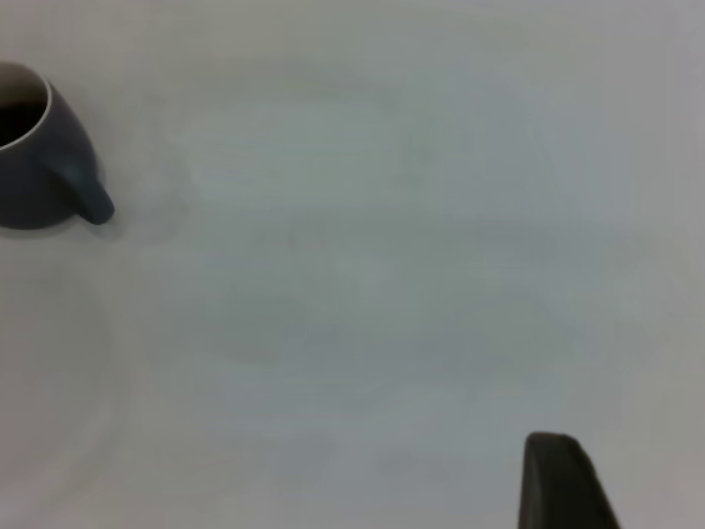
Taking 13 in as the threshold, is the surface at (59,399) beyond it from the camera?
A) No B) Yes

B

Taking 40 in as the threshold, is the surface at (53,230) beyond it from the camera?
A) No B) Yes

A

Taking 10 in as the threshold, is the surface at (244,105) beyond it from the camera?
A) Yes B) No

A

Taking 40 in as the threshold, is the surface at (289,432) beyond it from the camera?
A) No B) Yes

A

